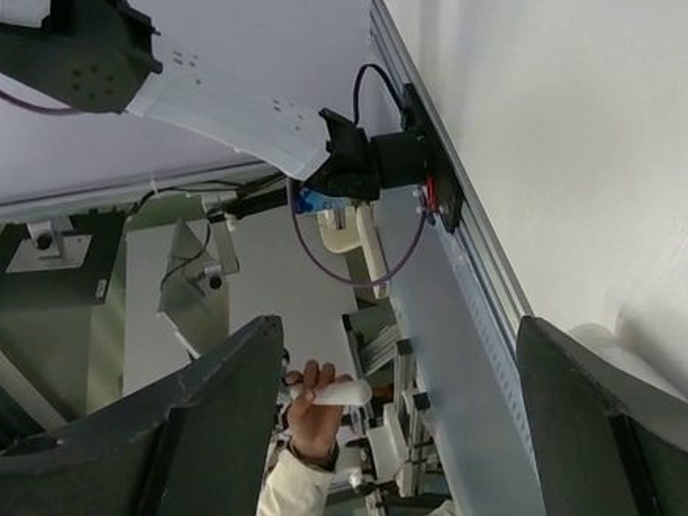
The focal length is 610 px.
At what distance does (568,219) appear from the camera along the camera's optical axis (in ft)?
1.321

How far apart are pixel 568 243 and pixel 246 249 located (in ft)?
8.189

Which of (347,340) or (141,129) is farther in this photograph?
(347,340)

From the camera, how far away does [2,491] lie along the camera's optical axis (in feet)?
0.169

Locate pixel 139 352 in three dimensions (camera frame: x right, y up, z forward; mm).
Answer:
(-859, -401, 2698)

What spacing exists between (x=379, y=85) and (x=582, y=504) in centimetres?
88.1

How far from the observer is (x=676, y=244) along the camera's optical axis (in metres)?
0.293

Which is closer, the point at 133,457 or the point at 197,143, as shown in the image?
the point at 133,457

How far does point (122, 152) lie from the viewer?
98.5 cm

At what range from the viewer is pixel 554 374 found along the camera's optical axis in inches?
4.41

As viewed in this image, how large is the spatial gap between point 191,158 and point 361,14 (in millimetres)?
359

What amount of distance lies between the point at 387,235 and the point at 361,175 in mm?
430

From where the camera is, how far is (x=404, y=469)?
118.1 centimetres

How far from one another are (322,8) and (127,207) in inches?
18.71

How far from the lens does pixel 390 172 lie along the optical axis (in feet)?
2.218

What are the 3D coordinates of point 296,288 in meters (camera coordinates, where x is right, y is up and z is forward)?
(-0.203, -0.133, 2.733)

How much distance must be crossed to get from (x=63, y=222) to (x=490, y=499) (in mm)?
814

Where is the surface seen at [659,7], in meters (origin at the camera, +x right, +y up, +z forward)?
(0.149, 0.119, 0.273)

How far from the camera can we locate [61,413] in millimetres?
3960

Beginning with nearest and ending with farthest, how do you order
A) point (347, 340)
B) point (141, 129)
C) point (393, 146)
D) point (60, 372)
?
point (393, 146) → point (141, 129) → point (347, 340) → point (60, 372)

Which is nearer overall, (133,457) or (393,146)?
(133,457)

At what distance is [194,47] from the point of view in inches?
34.80

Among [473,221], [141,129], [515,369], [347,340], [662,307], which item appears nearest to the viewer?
[662,307]
